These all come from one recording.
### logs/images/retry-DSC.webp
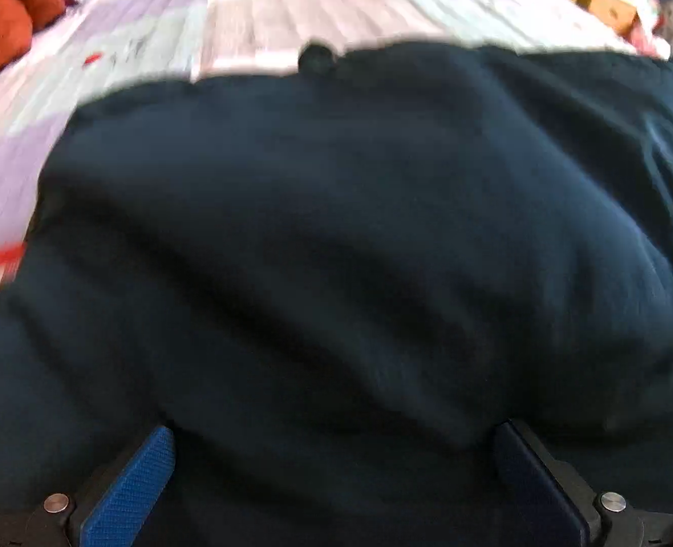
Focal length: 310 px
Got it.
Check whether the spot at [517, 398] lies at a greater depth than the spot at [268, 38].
no
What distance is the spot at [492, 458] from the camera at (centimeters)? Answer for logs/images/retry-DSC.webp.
8.9
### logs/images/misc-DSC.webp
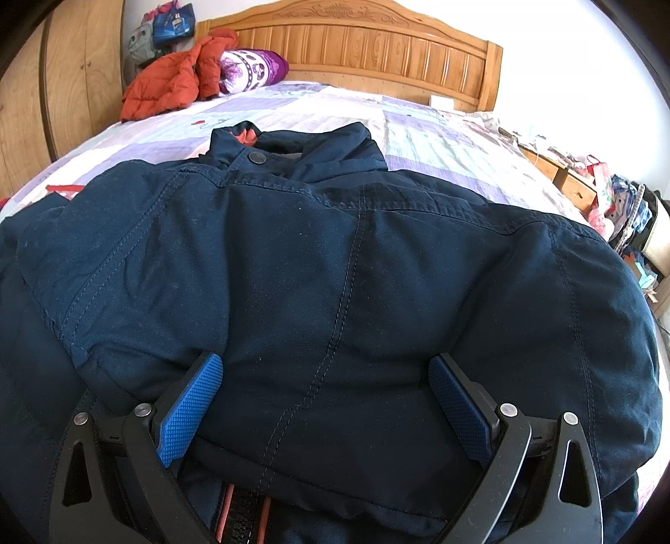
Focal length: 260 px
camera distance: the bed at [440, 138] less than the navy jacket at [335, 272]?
no
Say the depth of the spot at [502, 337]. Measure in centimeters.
10.1
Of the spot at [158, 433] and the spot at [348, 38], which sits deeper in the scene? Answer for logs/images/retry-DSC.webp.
spot at [348, 38]
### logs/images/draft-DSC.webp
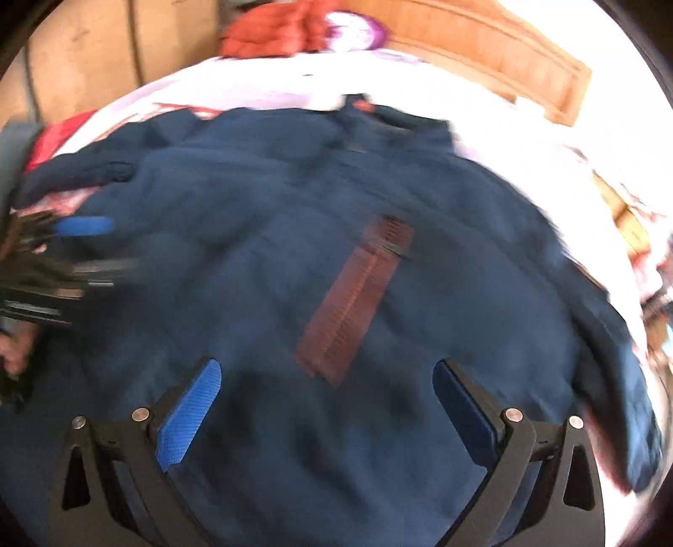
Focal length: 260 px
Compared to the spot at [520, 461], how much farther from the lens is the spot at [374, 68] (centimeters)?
70.1
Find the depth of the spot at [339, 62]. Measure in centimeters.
74.7
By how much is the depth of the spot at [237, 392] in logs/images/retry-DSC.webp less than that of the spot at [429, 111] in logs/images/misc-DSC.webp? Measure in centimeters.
91.0
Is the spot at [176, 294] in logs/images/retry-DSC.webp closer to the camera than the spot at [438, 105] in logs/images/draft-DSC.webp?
yes
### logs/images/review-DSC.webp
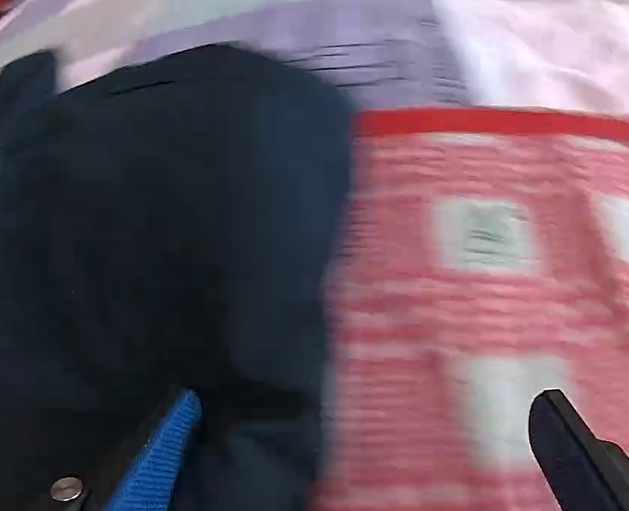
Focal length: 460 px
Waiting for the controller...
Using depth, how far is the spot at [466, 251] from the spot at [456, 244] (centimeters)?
0.5
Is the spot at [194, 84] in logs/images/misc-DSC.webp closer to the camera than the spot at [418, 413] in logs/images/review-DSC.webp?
no
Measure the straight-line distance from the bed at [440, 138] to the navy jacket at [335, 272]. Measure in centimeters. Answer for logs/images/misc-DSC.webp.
66.3
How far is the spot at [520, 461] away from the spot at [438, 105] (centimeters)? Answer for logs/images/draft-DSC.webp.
75.8
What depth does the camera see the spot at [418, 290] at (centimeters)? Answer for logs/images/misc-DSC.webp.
11.4
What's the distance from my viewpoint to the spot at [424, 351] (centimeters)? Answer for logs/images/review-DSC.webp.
15.2
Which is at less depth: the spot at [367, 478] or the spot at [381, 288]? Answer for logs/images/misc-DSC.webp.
spot at [367, 478]
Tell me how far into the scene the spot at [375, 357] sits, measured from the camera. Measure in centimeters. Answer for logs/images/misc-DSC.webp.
10.6
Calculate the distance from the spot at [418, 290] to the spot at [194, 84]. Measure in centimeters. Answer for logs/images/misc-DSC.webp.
126.1
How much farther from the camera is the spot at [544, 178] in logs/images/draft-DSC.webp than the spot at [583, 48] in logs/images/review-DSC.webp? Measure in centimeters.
10.3
